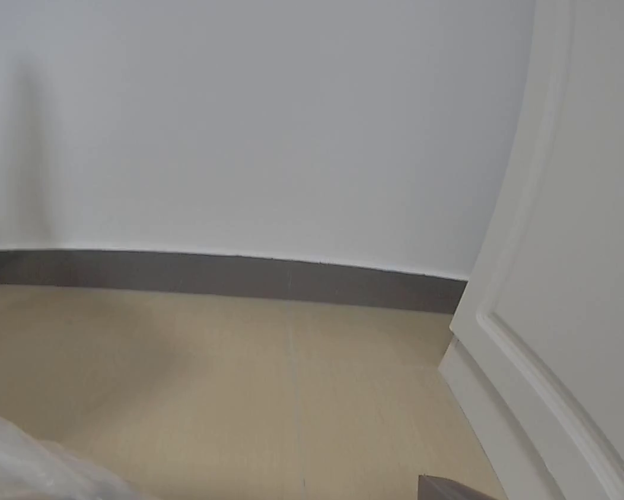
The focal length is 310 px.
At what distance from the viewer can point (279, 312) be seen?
1.988 ft

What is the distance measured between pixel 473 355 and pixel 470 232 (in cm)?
33.5

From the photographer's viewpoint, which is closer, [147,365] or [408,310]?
[147,365]

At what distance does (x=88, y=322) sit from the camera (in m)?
0.47

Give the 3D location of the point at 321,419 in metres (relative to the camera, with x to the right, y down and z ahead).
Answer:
(0.016, 0.217, 0.359)

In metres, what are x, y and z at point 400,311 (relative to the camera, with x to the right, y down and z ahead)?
(0.205, 0.134, 0.692)

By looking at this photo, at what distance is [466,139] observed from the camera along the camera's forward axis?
0.59m

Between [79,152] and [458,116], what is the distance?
71.8 cm

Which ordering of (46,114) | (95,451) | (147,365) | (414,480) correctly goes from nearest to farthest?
(95,451), (414,480), (147,365), (46,114)

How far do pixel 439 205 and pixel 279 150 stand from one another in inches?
13.12

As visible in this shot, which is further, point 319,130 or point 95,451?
point 319,130

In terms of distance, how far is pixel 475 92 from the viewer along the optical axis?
0.56m

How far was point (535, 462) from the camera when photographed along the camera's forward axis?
0.25 metres

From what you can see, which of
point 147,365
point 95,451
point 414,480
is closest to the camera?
point 95,451

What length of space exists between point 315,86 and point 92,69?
1.314 ft

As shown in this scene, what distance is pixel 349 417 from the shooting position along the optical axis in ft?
1.22

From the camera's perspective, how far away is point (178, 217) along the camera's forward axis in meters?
0.57

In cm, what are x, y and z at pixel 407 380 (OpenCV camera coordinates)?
(16.3, 20.5, 46.7)

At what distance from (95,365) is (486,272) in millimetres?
592

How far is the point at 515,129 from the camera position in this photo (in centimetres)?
58.1

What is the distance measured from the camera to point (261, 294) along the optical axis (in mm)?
641

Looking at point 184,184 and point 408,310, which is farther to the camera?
point 408,310

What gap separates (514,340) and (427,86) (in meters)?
0.46
